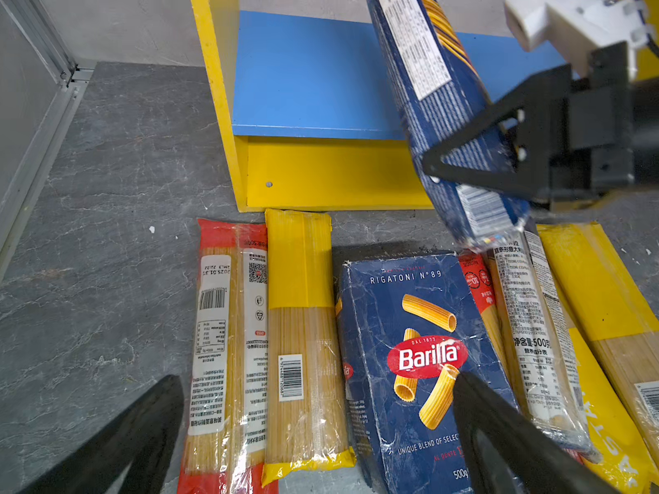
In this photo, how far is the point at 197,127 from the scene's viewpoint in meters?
0.434

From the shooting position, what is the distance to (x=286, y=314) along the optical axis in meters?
0.304

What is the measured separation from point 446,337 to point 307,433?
163 mm

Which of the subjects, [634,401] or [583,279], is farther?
[583,279]

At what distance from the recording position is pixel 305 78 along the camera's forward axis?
0.298 m

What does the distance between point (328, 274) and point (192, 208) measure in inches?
8.19

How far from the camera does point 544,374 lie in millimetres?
296

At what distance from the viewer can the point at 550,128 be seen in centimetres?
16.0

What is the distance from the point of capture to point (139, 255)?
0.336 m

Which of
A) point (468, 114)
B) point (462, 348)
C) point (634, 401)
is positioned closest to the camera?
point (468, 114)

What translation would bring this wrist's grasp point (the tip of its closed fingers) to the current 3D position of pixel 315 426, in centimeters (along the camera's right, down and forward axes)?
(-1.0, 10.9, 16.8)

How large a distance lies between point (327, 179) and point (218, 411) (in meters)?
0.302

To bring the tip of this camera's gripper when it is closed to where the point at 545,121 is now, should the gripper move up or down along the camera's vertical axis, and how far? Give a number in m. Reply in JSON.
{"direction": "up", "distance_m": 0.115}

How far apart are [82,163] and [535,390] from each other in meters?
0.619

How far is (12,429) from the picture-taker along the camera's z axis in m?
0.251

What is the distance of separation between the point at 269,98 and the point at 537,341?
1.228ft

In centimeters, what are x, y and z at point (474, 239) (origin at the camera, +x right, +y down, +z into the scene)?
(9.8, -0.5, 19.2)

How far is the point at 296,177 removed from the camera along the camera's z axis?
406mm

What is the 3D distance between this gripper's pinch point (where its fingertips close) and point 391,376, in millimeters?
192

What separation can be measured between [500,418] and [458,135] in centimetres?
16.6

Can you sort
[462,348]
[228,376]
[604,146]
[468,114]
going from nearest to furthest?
1. [604,146]
2. [468,114]
3. [228,376]
4. [462,348]

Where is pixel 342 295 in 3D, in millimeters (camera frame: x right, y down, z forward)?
(12, 47, 291)

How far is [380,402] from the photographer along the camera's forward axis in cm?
25.0

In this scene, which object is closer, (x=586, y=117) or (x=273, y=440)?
(x=586, y=117)

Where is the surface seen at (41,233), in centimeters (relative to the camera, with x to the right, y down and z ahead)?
(-35.8, -1.5, 32.8)

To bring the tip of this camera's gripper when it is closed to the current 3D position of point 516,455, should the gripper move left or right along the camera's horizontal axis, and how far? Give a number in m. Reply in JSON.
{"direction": "right", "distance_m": 0.050}

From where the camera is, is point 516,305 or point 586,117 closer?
point 586,117
